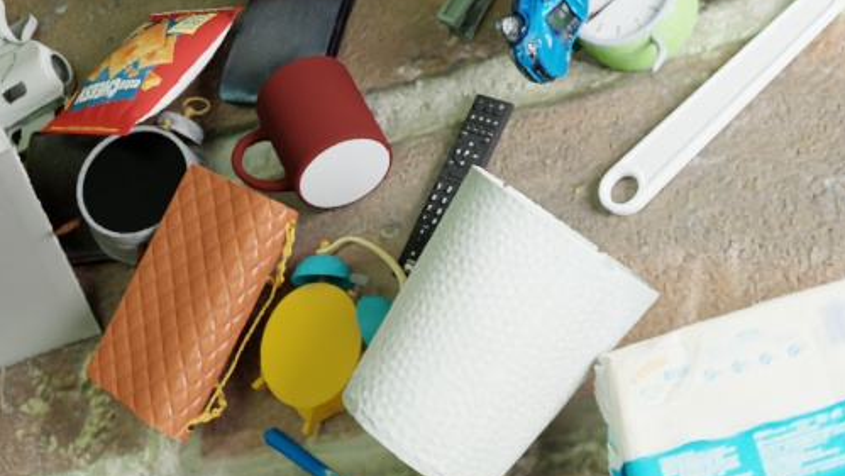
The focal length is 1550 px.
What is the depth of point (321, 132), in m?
1.058
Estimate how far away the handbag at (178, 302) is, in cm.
109.2
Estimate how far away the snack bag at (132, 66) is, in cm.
121.8
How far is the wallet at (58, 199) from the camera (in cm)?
124.1
